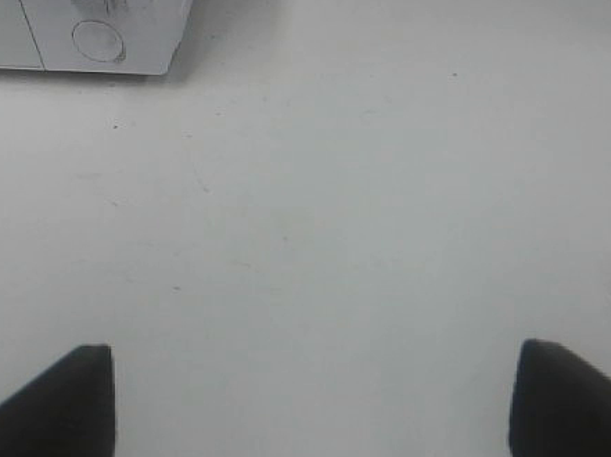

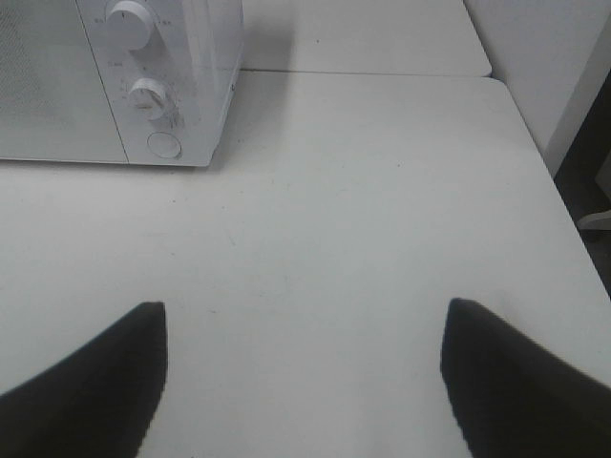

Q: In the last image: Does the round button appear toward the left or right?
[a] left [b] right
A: a
